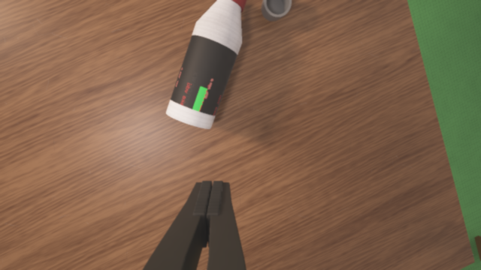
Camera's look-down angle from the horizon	78°
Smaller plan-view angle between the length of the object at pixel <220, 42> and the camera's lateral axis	69°
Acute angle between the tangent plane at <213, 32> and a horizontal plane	10°
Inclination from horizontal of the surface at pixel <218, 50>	13°
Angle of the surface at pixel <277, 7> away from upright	90°
